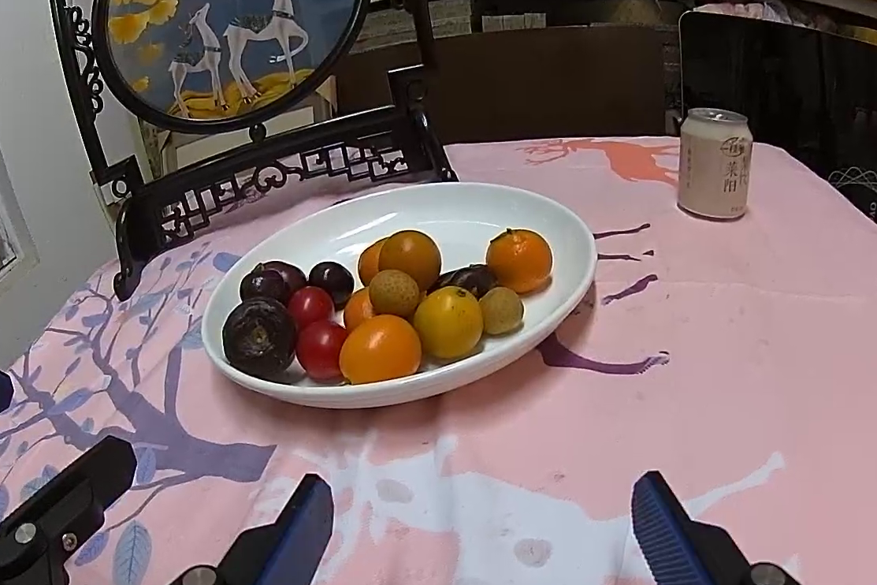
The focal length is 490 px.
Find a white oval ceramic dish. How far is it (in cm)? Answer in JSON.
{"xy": [493, 210], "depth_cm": 37.3}
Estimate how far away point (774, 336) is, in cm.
24.7
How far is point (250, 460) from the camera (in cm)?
22.3
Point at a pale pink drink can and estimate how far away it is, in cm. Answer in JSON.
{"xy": [715, 165], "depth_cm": 34.5}
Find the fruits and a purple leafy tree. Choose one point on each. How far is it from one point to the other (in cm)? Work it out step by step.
Fruits: pixel (383, 305), depth ≈ 23.9 cm
Purple leafy tree: pixel (206, 456), depth ≈ 22.7 cm
Difference across the image ≈ 12.7 cm
Depth difference = 23.9 - 22.7 = 1.2 cm
Straight-line distance = sqrt(difference across the image^2 + depth difference^2) = sqrt(12.7^2 + 1.2^2) = 12.8 cm
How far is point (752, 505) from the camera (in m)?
0.170
